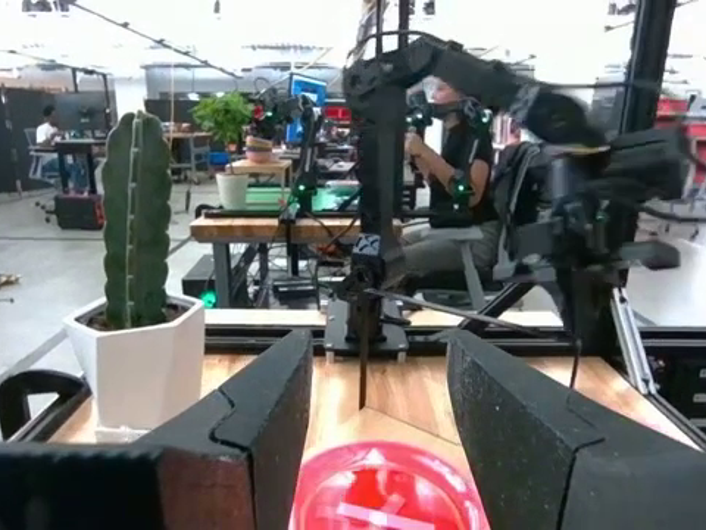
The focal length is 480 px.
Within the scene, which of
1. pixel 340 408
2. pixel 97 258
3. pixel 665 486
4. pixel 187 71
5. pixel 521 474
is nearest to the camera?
pixel 665 486

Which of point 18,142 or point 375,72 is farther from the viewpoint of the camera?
point 18,142

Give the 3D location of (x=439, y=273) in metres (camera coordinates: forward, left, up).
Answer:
(1.906, -0.340, -0.033)

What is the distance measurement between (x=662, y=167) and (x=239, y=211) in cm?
164.1

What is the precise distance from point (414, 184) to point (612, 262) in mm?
1771

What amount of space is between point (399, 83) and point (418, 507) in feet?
1.617

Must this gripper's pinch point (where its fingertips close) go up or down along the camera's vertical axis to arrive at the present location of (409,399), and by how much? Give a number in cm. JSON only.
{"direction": "down", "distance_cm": 15.5}

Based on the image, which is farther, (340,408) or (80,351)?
(340,408)

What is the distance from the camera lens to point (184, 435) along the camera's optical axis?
0.060 metres

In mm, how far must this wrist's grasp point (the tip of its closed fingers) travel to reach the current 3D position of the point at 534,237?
436

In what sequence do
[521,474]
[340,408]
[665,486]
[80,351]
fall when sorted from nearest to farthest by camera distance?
[665,486]
[521,474]
[80,351]
[340,408]

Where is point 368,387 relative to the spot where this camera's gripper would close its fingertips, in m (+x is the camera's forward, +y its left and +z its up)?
(0.535, -0.013, -0.147)

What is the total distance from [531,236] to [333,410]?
31.3cm

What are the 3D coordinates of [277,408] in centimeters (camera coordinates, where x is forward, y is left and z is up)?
(6.8, 1.1, -2.1)

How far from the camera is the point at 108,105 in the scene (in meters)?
5.092

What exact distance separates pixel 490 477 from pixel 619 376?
0.715 meters

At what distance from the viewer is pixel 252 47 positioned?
16.065 ft

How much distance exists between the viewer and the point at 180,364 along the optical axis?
51.1cm

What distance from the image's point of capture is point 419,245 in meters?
1.931

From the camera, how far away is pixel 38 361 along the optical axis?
2.341 metres

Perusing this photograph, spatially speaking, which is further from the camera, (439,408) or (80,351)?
(439,408)

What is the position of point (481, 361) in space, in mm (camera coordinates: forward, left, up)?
(87, -23, -17)

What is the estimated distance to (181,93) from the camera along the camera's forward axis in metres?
5.064

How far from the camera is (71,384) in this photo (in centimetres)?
57.7

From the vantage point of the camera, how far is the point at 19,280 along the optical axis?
3548mm

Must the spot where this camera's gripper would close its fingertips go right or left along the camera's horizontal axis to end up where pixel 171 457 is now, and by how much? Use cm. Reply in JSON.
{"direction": "left", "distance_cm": 2.2}

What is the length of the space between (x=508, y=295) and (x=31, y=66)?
19.863 ft
